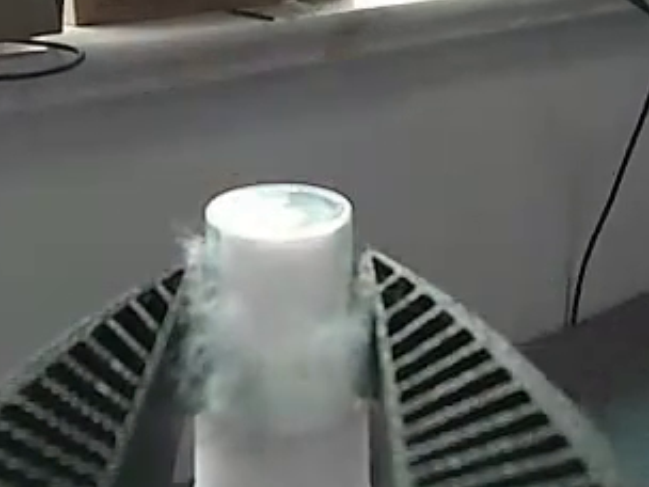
Give me the difference in range between the spot at pixel (159, 159) and the spot at pixel (541, 411), the first being farther. Answer: 42cm.
Give me the difference in range between the spot at pixel (577, 332) and the spot at pixel (231, 325), the first being farther. Answer: 65cm.
Estimate the distance from the camera to the spot at pixel (97, 146). Answer: 50cm.
What's the camera's distance to the spot at pixel (137, 342)? Answer: 12cm.
